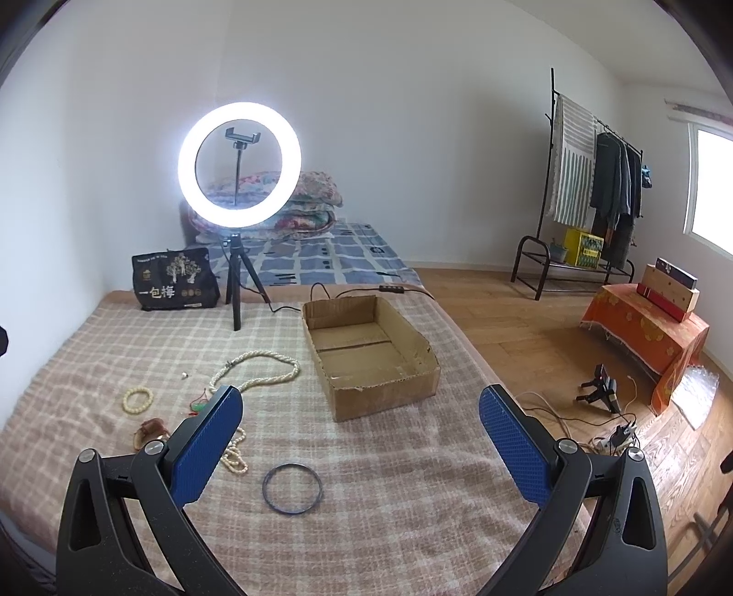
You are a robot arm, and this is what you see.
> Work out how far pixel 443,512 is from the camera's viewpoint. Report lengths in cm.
24.1
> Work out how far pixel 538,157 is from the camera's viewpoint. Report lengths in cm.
166.6
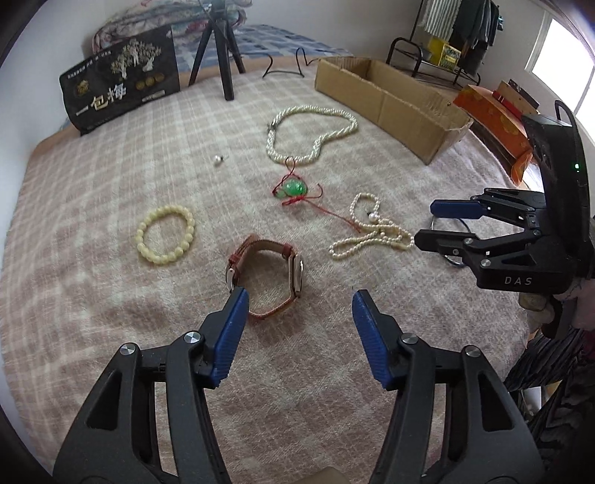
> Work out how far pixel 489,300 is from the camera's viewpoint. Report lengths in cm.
18.0
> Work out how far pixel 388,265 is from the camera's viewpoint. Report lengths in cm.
19.0
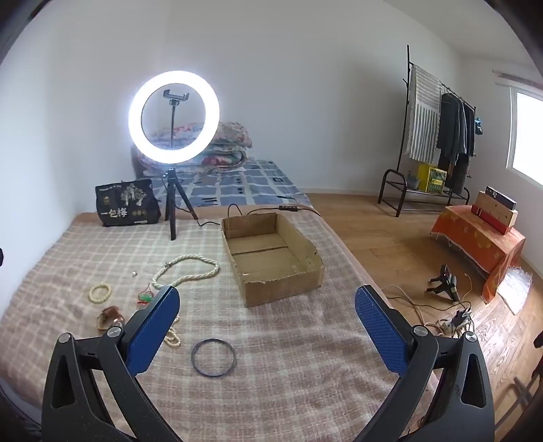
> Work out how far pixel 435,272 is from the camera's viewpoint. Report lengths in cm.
93.1
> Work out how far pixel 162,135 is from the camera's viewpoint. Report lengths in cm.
108.0
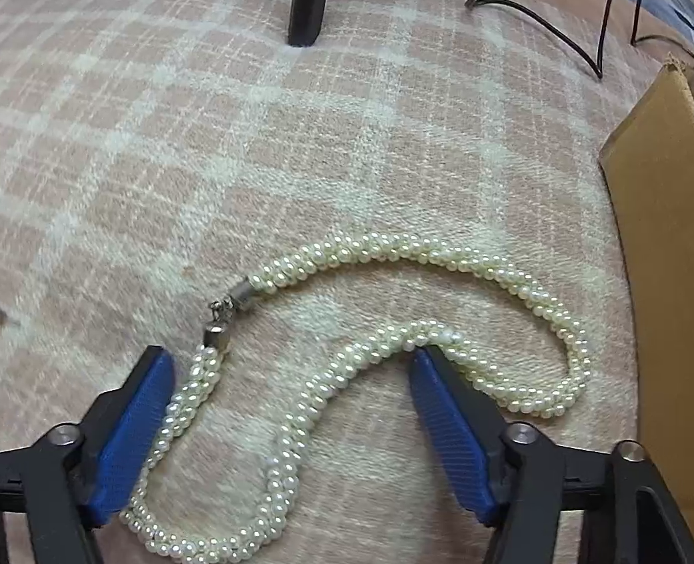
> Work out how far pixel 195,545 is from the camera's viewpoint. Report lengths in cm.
8.9
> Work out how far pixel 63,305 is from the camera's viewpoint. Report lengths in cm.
10.8
